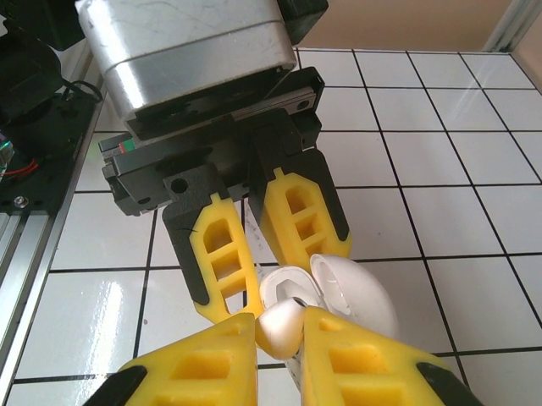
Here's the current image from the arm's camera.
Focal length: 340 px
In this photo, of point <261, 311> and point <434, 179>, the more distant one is point <434, 179>.
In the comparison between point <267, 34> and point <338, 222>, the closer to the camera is point <267, 34>.
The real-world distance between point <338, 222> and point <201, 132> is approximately 0.06 meters.
